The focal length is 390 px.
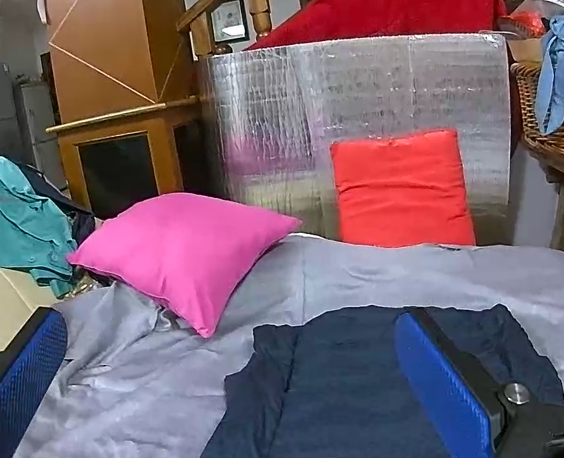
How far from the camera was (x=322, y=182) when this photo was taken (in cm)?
125.1

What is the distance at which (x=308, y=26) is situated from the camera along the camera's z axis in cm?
107.2

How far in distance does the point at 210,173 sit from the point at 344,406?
3.195 ft

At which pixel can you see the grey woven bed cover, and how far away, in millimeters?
[354,270], 882 millimeters

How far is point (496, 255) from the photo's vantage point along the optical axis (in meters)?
0.886

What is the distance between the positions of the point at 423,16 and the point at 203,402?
45.56 inches

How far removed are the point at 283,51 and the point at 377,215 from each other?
1.837 ft

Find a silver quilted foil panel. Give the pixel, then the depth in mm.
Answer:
(354, 92), 1126 mm

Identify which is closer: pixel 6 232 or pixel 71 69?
pixel 6 232

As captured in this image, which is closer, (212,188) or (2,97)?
(212,188)

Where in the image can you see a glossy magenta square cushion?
(183, 248)

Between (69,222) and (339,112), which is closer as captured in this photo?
(69,222)

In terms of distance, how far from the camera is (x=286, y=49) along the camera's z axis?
108.9cm

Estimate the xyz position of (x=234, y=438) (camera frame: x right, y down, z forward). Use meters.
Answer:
(-0.050, 0.256, 0.422)

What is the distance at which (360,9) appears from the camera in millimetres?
1029

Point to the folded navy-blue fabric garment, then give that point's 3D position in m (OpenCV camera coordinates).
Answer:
(360, 397), at (0.112, 0.228, 0.487)

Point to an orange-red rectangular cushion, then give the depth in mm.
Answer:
(402, 189), 1075 mm

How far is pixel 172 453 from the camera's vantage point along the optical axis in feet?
1.505

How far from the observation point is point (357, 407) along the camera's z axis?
0.475m

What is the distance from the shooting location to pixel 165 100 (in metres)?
1.067

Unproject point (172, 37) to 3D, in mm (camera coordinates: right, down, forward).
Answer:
(-342, -616, 1107)

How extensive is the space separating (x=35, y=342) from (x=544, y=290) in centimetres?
89.0
